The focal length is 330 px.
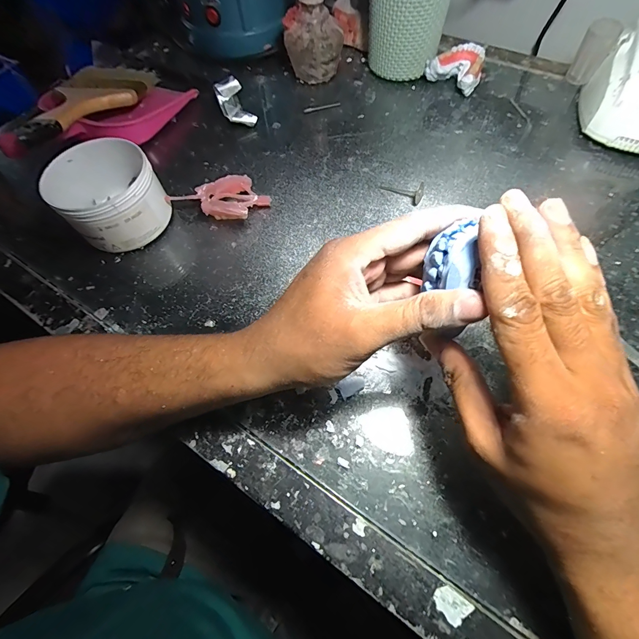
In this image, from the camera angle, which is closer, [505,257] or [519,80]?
[505,257]

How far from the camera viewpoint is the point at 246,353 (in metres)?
0.195

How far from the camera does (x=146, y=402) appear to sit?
20.5 cm

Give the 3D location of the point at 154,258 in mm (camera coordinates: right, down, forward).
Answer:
(-161, -60, 327)

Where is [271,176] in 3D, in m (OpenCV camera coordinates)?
(-0.053, -0.159, 0.373)

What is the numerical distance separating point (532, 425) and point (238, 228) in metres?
0.296

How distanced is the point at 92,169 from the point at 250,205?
15.0 centimetres

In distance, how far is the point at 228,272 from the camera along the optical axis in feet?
1.032

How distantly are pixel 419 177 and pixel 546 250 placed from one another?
0.244 m

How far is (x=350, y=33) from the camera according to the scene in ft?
1.538

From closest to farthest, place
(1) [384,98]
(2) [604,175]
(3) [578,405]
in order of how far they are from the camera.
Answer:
(3) [578,405] < (2) [604,175] < (1) [384,98]

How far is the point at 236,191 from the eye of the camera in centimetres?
34.9

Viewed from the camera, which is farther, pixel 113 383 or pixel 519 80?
pixel 519 80

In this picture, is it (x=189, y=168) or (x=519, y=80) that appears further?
(x=519, y=80)

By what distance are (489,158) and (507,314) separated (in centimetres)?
29.8

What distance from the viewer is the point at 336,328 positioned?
174 mm

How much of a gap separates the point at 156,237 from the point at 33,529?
957 millimetres

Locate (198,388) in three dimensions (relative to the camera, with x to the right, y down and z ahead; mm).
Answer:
(-73, 41, 200)

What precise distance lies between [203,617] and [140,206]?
0.372m

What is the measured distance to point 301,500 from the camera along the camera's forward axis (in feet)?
0.751

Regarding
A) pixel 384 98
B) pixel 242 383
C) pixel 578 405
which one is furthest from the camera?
pixel 384 98

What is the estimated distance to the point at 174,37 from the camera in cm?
50.6

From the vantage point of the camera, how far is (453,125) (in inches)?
15.58
